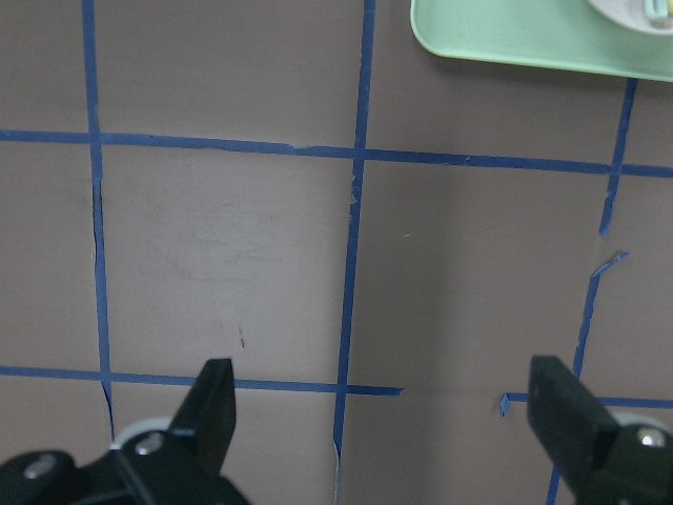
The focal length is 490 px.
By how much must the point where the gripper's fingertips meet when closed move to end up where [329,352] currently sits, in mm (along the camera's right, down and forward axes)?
(-27, 63, 333)

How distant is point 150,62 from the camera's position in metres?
0.427

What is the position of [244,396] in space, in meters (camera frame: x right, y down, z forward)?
(-0.103, 0.148, 0.501)

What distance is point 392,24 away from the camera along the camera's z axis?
0.424 metres

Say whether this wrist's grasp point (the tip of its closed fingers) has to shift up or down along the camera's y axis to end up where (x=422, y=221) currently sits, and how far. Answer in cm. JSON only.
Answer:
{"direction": "up", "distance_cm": 6.6}

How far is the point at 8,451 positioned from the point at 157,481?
0.559 metres

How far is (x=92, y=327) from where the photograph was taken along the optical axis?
0.482 meters

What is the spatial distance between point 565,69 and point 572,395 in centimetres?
39.6

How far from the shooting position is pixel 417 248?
469 mm

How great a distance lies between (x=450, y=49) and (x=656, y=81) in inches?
7.48

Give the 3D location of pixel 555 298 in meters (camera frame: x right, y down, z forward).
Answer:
(0.207, 0.047, 0.483)

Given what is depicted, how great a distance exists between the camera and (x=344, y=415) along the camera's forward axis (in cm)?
50.8

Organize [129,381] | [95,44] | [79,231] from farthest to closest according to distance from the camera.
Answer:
[129,381] → [79,231] → [95,44]

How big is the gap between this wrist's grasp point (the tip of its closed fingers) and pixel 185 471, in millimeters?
81

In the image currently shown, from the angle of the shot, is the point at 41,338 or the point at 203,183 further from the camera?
the point at 41,338

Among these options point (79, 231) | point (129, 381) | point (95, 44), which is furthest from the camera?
point (129, 381)

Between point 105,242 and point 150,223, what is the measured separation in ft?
0.157

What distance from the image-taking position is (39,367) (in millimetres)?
491

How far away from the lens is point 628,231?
0.469 meters

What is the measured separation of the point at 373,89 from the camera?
0.436 m

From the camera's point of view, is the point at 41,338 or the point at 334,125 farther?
the point at 41,338

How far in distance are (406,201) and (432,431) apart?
24.4 centimetres

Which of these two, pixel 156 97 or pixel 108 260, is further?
pixel 108 260

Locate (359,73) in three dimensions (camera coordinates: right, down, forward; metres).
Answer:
(0.012, -0.156, 0.432)

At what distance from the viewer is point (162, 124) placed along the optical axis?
0.439 meters

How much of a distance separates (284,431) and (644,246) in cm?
40.2

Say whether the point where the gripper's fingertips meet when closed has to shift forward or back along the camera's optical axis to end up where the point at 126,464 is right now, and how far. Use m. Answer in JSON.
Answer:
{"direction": "back", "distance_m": 0.066}
